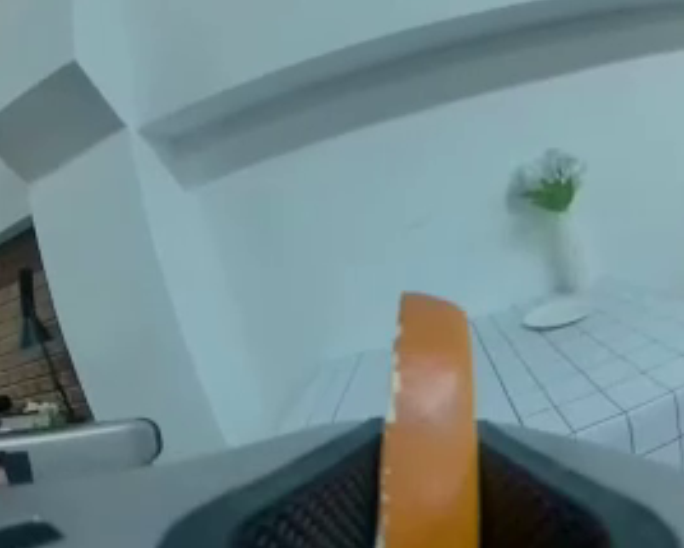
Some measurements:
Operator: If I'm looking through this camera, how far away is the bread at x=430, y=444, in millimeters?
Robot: The camera is 90 millimeters from the bread at x=430, y=444.
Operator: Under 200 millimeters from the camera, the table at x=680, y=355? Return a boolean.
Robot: False
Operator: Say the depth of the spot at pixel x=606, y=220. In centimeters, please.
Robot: Depth: 84.8 centimeters.
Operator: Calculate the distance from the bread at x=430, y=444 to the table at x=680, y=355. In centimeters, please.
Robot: Roughly 53.5 centimeters.
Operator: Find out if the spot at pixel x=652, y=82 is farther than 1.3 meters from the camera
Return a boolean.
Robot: False
